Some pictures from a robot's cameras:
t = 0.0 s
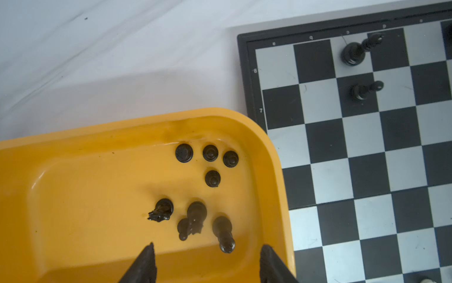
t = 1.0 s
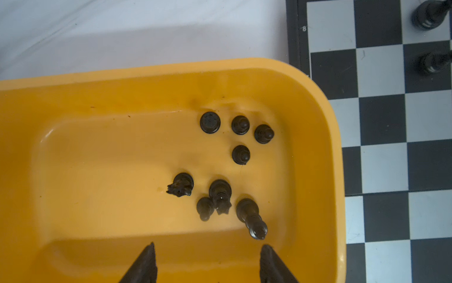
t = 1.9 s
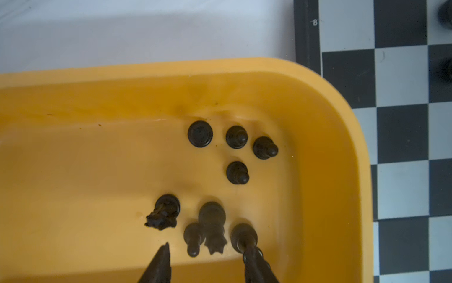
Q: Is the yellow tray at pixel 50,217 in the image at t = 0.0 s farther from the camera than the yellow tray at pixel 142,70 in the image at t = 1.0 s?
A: Yes
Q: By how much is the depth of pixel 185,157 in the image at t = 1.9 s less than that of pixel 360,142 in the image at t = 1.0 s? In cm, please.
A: 2.4 cm
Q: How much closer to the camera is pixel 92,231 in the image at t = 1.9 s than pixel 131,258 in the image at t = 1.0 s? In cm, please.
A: 3.6 cm
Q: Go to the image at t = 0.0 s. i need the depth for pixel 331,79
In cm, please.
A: About 19.8 cm
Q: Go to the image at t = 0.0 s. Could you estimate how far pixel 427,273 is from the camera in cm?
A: About 20.4 cm
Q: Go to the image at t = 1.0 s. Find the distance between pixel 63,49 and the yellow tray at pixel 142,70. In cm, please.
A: About 12.2 cm
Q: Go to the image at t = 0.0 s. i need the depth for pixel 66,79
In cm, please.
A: About 19.2 cm
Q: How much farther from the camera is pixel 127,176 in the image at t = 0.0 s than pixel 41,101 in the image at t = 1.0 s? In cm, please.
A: 6.8 cm
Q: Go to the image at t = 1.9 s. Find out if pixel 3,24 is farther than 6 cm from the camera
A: Yes
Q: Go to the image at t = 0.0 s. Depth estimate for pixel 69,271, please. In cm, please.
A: About 18.6 cm
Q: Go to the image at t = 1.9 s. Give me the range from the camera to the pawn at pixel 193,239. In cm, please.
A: About 13.4 cm
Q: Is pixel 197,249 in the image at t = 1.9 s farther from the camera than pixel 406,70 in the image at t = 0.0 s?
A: No
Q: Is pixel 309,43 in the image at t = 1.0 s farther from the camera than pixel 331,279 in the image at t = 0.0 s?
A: No
